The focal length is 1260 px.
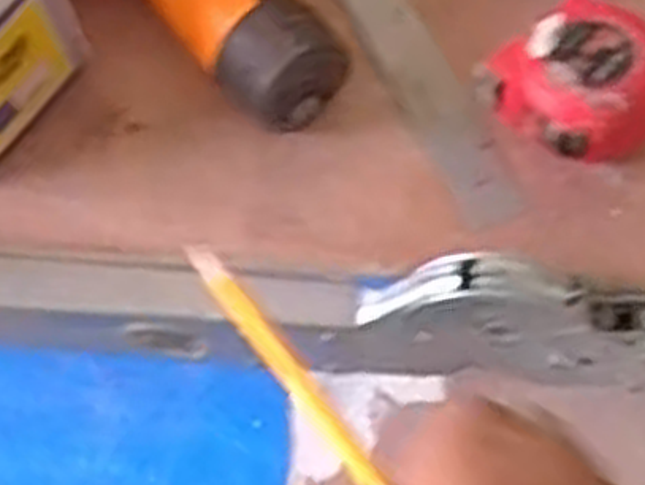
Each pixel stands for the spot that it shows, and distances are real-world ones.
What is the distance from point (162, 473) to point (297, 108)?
3.260ft

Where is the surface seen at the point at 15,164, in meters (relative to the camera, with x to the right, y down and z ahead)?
(-0.129, -0.033, 0.541)

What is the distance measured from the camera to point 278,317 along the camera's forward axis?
0.53 metres

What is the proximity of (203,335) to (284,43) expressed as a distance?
0.456 ft

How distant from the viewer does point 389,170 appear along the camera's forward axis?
535 mm

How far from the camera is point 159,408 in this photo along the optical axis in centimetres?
146.9

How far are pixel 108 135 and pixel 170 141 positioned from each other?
0.087 ft

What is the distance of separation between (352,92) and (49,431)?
1.02 metres

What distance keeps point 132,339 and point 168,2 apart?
0.15 m

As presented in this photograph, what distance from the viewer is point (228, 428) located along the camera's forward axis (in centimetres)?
145.8

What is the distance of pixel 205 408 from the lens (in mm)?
1463

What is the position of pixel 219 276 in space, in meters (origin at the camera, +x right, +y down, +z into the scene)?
(-0.035, 0.012, 0.432)

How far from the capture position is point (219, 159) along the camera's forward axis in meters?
0.54

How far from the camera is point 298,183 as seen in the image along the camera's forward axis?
533 millimetres

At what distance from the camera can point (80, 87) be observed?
0.56m

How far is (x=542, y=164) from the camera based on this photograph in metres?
0.53

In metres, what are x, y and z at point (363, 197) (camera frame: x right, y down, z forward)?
(0.017, -0.019, 0.531)

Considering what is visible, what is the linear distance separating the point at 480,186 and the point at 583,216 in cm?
4.5
